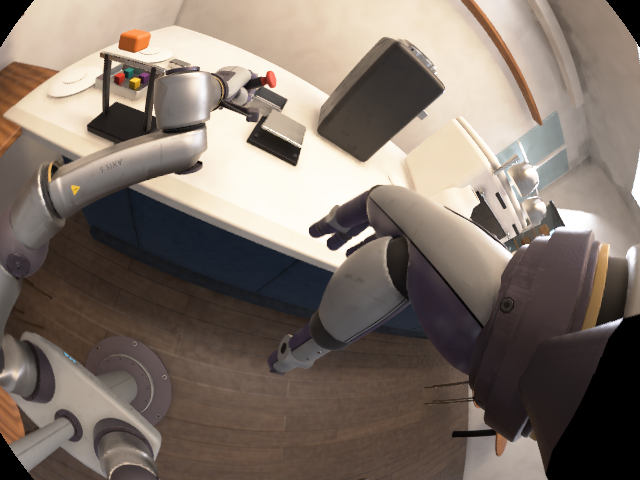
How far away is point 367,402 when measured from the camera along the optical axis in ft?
5.02

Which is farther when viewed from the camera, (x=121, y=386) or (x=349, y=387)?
(x=349, y=387)

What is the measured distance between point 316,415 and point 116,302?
4.944ft

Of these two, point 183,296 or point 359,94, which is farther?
point 183,296

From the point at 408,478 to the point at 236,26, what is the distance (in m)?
4.81

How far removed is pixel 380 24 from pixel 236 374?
9.653 ft

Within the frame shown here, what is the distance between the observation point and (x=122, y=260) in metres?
1.01

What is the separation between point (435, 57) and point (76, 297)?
132.70 inches

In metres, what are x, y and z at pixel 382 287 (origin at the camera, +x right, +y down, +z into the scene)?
(0.023, 0.017, 0.079)

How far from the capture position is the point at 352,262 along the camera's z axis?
0.09 meters

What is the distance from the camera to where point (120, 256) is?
1010 mm

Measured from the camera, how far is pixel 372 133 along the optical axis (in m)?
0.84

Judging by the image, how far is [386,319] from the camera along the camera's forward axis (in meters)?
0.09

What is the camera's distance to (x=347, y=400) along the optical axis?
57.09 inches

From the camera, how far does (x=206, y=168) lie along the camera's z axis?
1.634 feet

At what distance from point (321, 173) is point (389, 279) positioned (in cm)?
72.8

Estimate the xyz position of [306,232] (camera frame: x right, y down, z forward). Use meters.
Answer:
(-0.036, -0.020, 0.598)

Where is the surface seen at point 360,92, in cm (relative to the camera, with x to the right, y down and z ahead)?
(14.8, -54.1, 69.4)

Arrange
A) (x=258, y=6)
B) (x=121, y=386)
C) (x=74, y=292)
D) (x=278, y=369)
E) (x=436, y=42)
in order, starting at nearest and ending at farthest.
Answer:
(x=278, y=369), (x=121, y=386), (x=74, y=292), (x=258, y=6), (x=436, y=42)

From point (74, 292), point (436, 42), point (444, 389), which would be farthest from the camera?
point (444, 389)

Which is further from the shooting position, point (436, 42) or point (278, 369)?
point (436, 42)

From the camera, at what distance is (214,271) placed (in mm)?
1173

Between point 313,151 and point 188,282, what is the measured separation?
1.09m
